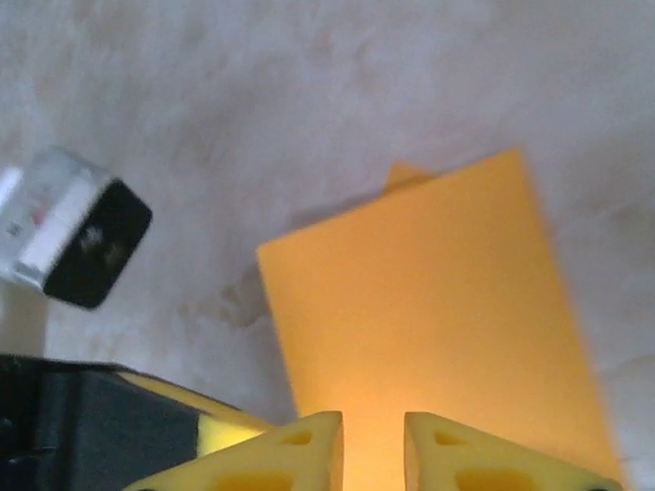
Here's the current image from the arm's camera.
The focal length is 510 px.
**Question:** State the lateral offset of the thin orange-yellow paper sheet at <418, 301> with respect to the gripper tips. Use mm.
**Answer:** 15 millimeters right

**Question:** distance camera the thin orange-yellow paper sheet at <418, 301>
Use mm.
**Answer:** 168 millimeters

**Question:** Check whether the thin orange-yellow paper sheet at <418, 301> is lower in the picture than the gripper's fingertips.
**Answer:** no

